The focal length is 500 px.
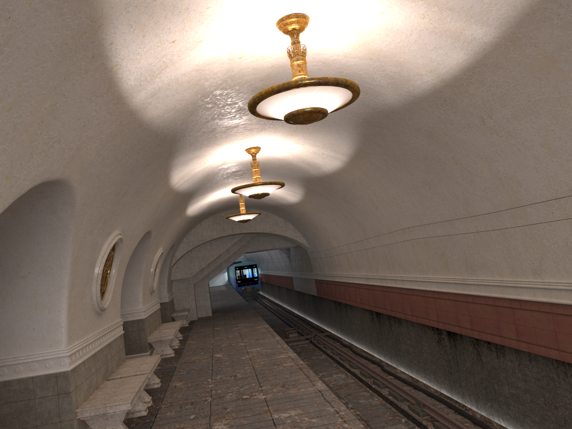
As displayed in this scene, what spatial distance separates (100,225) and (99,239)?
0.31 meters

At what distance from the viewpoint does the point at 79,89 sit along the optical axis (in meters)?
3.61

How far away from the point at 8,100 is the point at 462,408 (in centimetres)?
825

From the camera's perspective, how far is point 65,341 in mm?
5651

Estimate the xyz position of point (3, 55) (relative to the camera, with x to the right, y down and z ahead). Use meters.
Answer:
(-1.51, -0.85, 2.64)

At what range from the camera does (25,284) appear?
5545 mm

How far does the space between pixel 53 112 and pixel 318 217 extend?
11498mm

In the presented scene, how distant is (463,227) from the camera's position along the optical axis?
7372 millimetres

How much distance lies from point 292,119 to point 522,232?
3.48 meters

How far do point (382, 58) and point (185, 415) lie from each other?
5134mm

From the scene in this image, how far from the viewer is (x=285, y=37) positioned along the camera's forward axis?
479 centimetres

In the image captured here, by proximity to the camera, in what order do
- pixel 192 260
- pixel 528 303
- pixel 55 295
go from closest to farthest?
pixel 55 295, pixel 528 303, pixel 192 260

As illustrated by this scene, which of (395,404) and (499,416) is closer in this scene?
(499,416)

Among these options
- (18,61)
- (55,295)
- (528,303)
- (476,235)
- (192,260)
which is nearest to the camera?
(18,61)

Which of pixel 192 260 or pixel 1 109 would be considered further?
pixel 192 260

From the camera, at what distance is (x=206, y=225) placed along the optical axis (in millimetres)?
18434

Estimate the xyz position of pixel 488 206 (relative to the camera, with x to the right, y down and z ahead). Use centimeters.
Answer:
(267, -10, 653)

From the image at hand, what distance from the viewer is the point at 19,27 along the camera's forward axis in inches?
102

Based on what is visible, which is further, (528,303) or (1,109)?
(528,303)

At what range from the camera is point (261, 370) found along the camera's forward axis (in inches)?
348

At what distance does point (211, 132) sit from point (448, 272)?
177 inches

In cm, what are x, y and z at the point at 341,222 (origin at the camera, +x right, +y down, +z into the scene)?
(147, 21, 1309)

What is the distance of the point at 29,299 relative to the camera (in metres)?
5.59
